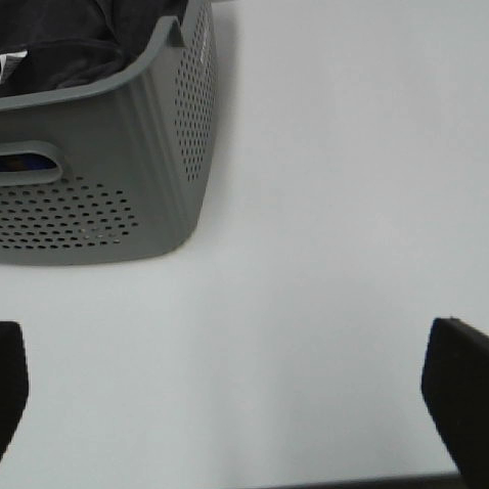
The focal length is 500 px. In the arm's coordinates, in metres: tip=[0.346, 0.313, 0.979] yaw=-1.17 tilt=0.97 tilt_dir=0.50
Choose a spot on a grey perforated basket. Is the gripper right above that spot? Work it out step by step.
Grey perforated basket: pixel (95, 174)
Going straight down, the gripper lands at: (274, 487)
Gap right in the image ≈ -0.102 m
Gap up in the image ≈ 0.171 m
Image right, in the arm's axes = (cos(yaw), sin(yaw)) = (cos(-1.17), sin(-1.17)) = (0.390, -0.921)
Image up, in the arm's axes = (-sin(yaw), cos(yaw)) = (0.921, 0.390)
Move = gap right · image right + gap up · image up = -0.102 · (0.390, -0.921) + 0.171 · (0.921, 0.390) = (0.118, 0.161) m
New position = tip + move = (0.346, 0.313) + (0.118, 0.161) = (0.464, 0.474) m
Length of the move = √(0.118² + 0.161²) = 0.200 m
Lined up (within 0.02 m)? 0.200 ≥ 0.02, so no
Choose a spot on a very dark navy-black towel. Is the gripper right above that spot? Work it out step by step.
Very dark navy-black towel: pixel (70, 37)
Going straight down, the gripper lands at: (274, 487)
Gap right in the image ≈ -0.170 m
Gap up in the image ≈ 0.375 m
Image right, in the arm's axes = (cos(yaw), sin(yaw)) = (cos(-1.17), sin(-1.17)) = (0.390, -0.921)
Image up, in the arm's axes = (-sin(yaw), cos(yaw)) = (0.921, 0.390)
Move = gap right · image right + gap up · image up = -0.170 · (0.390, -0.921) + 0.375 · (0.921, 0.390) = (0.279, 0.303) m
New position = tip + move = (0.346, 0.313) + (0.279, 0.303) = (0.625, 0.616) m
Length of the move = √(0.279² + 0.303²) = 0.412 m
Lined up (within 0.02 m)? 0.412 ≥ 0.02, so no
